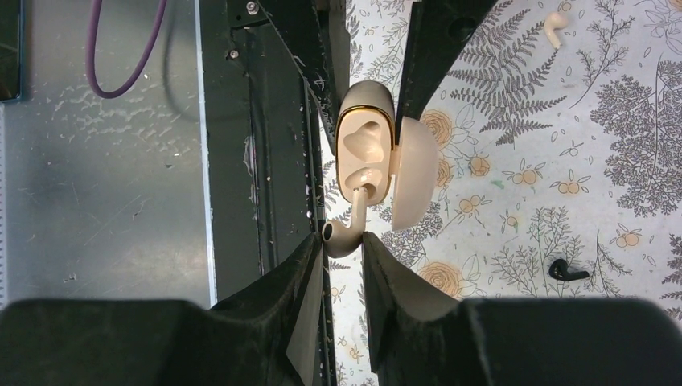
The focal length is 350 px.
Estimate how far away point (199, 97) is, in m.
0.408
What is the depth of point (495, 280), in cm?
31.7
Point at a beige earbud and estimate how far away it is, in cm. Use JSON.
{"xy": [555, 22], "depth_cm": 31.2}
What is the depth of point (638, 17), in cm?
29.4
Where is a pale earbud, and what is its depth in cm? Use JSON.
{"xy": [342, 237], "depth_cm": 14.2}
